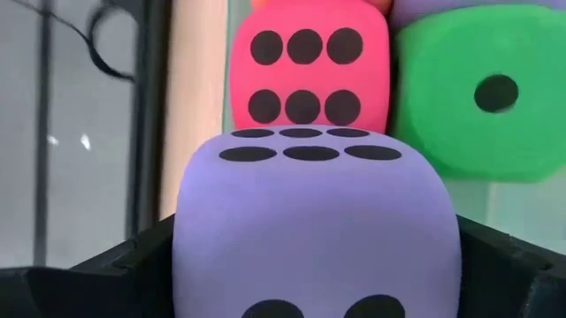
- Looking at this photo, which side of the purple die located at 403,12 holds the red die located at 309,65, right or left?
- left
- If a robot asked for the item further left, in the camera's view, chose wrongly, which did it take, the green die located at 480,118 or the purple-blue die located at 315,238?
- the green die
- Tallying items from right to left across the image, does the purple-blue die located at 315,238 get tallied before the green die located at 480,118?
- no
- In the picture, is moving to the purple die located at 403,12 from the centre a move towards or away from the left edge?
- away from
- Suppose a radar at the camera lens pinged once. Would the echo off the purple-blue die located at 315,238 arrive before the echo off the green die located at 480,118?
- yes
